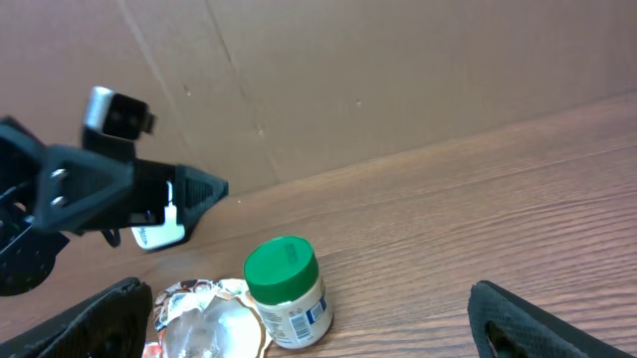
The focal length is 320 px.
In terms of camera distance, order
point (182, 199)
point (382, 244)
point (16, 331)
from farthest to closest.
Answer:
point (16, 331) → point (382, 244) → point (182, 199)

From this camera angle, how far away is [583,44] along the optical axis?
525mm

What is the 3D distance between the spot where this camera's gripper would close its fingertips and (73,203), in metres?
0.234

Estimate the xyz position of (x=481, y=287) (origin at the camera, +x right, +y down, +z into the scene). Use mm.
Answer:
(46, 31, 89)

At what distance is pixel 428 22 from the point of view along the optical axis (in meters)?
0.524

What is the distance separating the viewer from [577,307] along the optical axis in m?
0.258

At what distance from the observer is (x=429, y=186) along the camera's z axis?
0.484 meters

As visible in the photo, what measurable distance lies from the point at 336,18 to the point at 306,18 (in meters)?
0.051

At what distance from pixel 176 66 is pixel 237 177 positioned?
0.776 ft

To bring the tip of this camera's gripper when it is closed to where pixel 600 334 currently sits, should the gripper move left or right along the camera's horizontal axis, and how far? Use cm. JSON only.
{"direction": "right", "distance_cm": 21.0}

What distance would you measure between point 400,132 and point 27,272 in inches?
21.82

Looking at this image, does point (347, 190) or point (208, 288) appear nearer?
point (208, 288)

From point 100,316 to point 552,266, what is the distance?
355mm

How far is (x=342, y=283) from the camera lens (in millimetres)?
360

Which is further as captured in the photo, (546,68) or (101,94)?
(546,68)

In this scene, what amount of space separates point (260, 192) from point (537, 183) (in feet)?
1.536

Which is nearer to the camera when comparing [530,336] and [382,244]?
[530,336]

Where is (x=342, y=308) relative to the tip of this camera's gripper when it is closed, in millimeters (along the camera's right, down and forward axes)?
(28, 99, 235)

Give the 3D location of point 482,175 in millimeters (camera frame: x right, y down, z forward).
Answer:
(241, -3, 465)

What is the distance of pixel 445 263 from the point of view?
1.120ft

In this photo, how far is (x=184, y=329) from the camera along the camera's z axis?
315 mm

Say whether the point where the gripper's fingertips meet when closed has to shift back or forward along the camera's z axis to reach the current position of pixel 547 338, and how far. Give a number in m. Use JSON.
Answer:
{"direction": "back", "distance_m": 0.030}

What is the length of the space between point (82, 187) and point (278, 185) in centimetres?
43.4

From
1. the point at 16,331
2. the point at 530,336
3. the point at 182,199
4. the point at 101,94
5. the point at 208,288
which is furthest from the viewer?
the point at 16,331

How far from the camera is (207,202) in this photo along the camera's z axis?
324 mm

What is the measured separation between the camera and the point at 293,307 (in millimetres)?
273

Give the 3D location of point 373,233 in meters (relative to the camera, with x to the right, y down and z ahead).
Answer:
(0.076, 0.073, 0.423)
